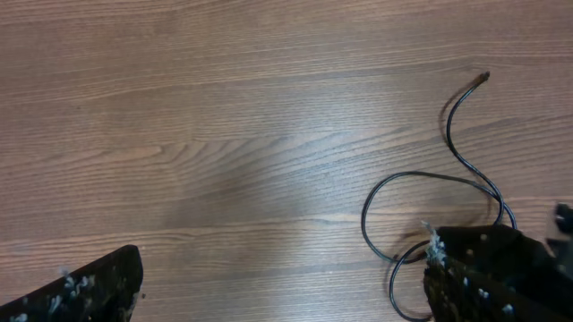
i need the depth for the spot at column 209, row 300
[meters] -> 0.42
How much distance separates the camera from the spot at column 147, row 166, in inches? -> 17
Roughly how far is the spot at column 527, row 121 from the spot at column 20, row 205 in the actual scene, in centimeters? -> 77
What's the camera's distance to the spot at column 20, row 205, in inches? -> 17
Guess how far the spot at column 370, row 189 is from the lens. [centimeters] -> 43
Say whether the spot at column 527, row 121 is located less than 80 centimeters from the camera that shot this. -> yes
